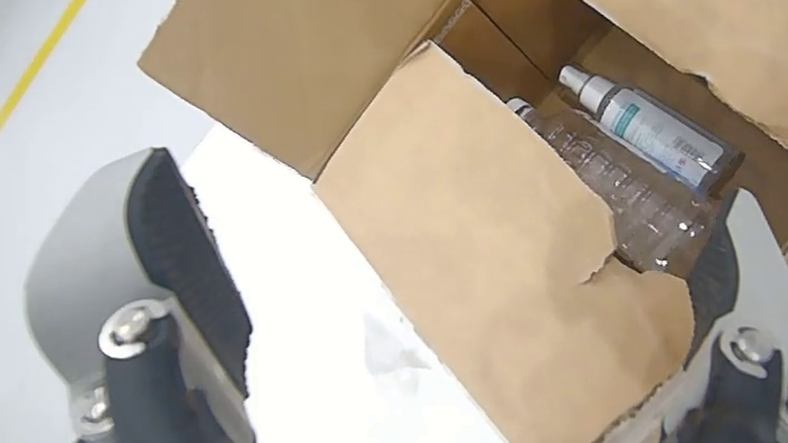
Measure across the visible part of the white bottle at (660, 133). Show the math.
True size ≈ 14.6 cm
Endpoints: (563, 67), (724, 177)
Size in pixels = √((724 - 563)² + (177 - 67)²) = 195 px
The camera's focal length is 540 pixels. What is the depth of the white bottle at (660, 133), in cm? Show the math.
Depth = focal length · true size / size in pixels = 540 · 14.6 / 195 = 40.4 cm
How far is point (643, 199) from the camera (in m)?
0.36
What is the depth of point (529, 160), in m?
0.27
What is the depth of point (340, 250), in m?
0.51
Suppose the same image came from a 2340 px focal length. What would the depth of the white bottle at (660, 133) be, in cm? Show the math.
Depth = focal length · true size / size in pixels = 2340 · 14.6 / 195 = 175.2 cm
